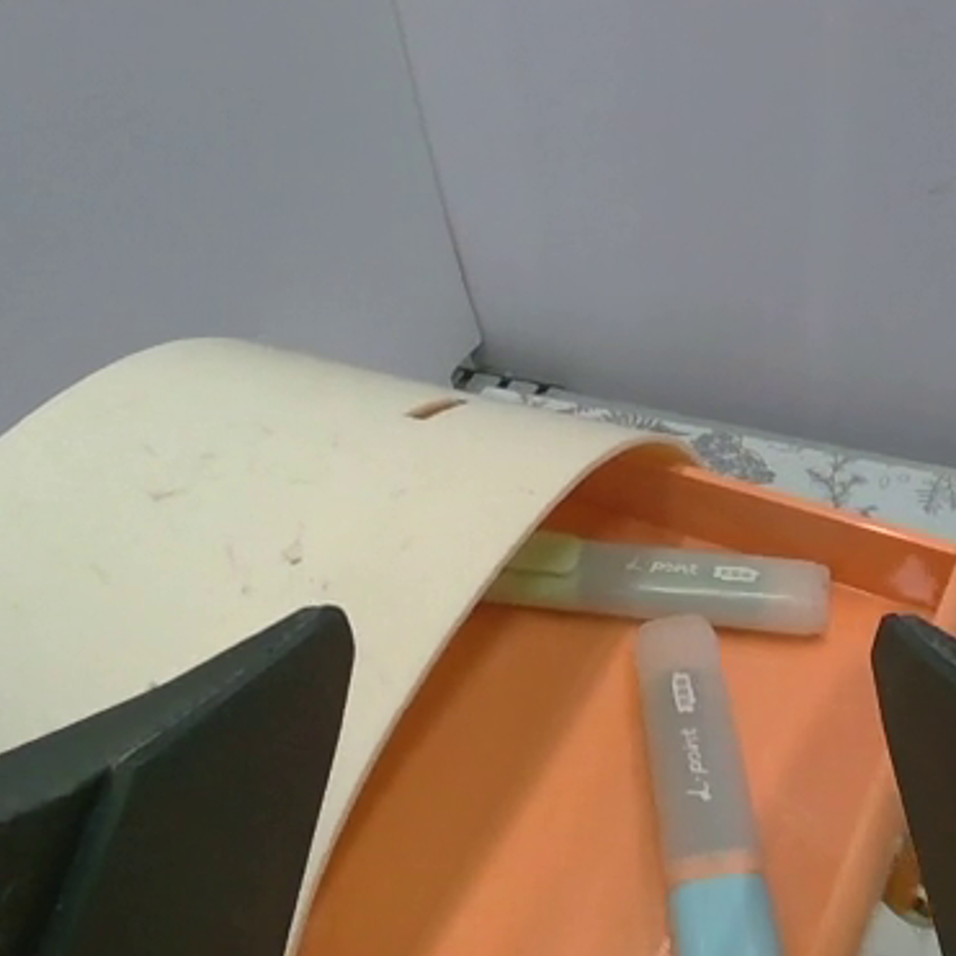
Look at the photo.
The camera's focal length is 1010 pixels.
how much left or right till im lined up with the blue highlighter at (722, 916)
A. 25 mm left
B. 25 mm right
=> B
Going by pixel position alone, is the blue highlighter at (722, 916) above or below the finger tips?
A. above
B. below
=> B
